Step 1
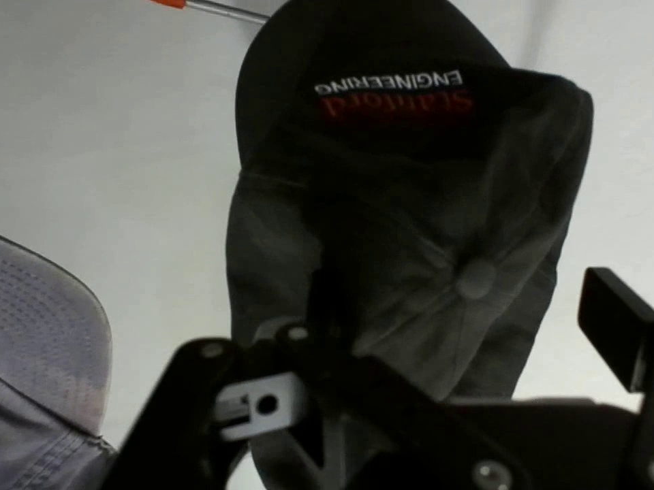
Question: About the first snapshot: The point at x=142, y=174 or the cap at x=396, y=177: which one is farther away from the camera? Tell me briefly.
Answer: The point at x=142, y=174.

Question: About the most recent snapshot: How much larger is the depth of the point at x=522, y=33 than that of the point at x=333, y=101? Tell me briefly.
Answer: by 394 millimeters

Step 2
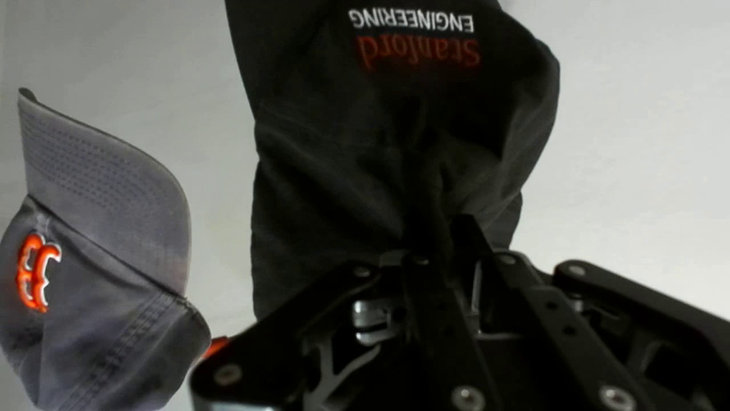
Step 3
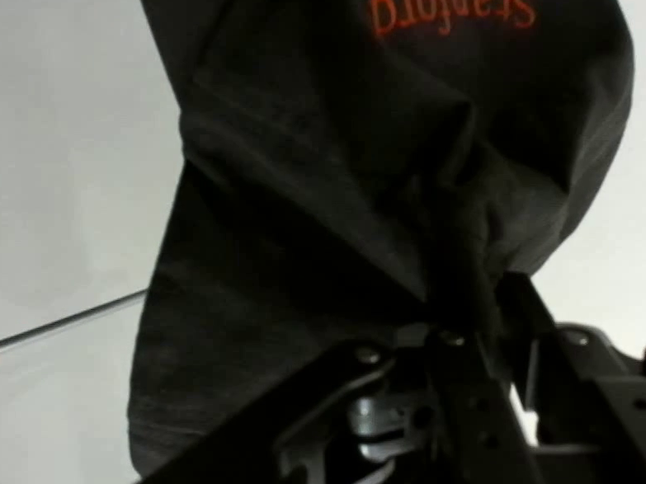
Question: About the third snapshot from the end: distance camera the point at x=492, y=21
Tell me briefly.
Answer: Around 601 millimeters.

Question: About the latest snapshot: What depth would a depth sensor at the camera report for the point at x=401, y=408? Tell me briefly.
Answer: Roughly 120 millimeters from the viewpoint.

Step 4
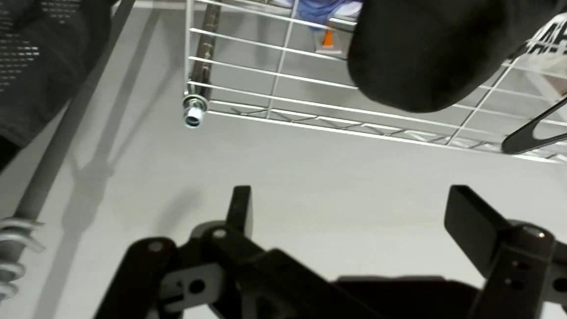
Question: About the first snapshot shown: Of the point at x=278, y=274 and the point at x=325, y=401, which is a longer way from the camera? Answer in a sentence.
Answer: The point at x=278, y=274 lies farther out.

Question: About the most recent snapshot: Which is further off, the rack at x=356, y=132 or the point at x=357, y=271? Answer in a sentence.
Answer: I'd go with the point at x=357, y=271.

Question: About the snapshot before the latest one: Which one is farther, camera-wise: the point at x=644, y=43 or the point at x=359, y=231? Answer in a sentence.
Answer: The point at x=644, y=43 sits farther back.

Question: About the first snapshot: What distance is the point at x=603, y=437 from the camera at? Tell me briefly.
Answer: 83 millimeters.

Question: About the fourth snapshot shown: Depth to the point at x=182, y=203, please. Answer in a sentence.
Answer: That's 691 millimeters.

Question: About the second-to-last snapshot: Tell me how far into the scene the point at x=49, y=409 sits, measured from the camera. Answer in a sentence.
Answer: The camera is 807 millimeters from the point at x=49, y=409.

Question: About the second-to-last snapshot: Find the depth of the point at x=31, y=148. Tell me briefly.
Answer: Close to 782 millimeters.

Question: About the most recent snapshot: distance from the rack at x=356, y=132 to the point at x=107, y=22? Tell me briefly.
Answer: approx 294 millimeters

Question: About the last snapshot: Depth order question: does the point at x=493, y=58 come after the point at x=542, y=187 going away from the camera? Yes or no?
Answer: No

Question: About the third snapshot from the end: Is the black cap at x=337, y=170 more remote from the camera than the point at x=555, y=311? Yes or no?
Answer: Yes

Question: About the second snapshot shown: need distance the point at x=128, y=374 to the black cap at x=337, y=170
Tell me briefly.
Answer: roughly 215 millimeters

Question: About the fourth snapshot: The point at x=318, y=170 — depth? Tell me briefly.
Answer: Around 770 millimeters.

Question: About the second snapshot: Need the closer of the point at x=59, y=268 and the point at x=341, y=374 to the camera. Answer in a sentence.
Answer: The point at x=341, y=374 is closer to the camera.

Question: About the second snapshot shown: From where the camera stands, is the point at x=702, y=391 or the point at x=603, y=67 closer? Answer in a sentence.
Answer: The point at x=702, y=391 is closer.

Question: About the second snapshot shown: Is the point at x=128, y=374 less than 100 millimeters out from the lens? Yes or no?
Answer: No

